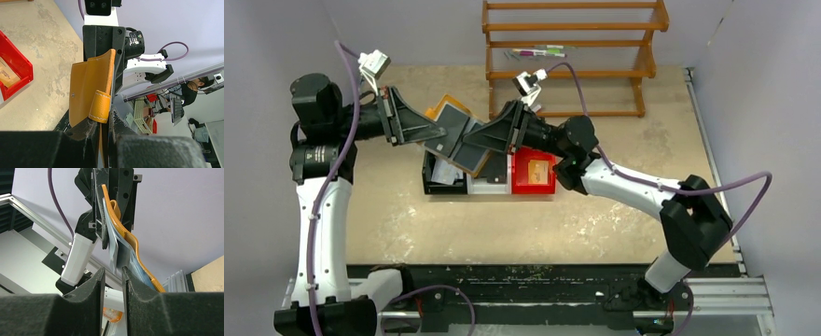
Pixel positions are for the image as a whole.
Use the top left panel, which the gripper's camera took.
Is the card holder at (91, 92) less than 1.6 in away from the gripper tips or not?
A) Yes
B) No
A)
